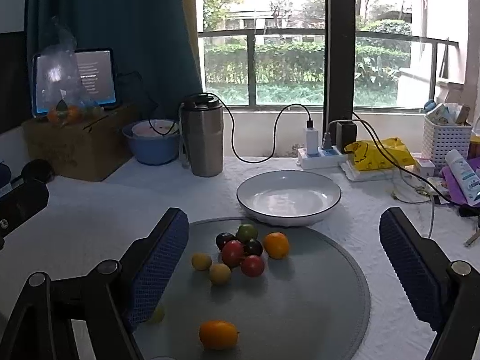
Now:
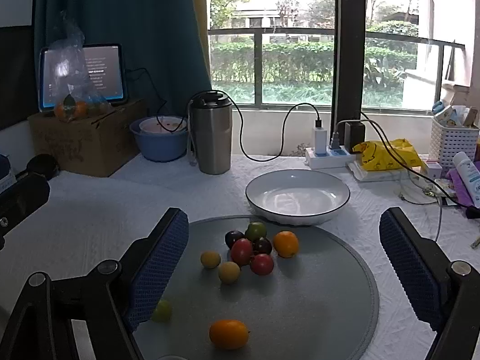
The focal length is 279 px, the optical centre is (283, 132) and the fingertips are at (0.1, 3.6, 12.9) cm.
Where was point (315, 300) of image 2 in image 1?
[305, 300]
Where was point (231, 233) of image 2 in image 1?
[221, 235]
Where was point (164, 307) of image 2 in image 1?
[159, 308]
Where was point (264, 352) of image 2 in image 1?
[253, 352]
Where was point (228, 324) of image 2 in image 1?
[217, 325]
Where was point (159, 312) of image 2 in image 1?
[156, 312]
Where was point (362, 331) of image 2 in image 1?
[353, 332]
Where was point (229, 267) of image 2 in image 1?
[219, 269]
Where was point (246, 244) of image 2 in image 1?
[237, 245]
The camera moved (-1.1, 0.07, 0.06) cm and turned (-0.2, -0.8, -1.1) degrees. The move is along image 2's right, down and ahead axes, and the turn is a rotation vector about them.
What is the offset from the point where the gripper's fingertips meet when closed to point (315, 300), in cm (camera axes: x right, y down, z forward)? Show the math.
Match in image 1: (305, 300)
Lens distortion: too large to triangulate
Depth by eye ≈ 27.3 cm
Right of the camera ≈ 3.6 cm
Down from the camera ≈ 18.9 cm
From the fingertips = (right, down, depth) - fingertips = (3.6, 18.9, 27.3) - (0.1, 3.6, 12.9) = (3.5, 15.3, 14.4) cm
Between the fingers? no
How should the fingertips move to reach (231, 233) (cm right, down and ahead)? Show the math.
Match in image 1: (221, 235)
Lens distortion: small
Corrected for the turn = (221, 235) rotated by (0.2, 0.8, 1.1) degrees = (223, 232)
Parallax in x = 223 - 231 = -8 px, too small to triangulate
Depth by eye ≈ 35.9 cm
Right of the camera ≈ -7.2 cm
Down from the camera ≈ 13.7 cm
From the fingertips = (right, down, depth) - fingertips = (-7.2, 13.7, 35.9) - (0.1, 3.6, 12.9) = (-7.3, 10.1, 23.0) cm
Between the fingers? no
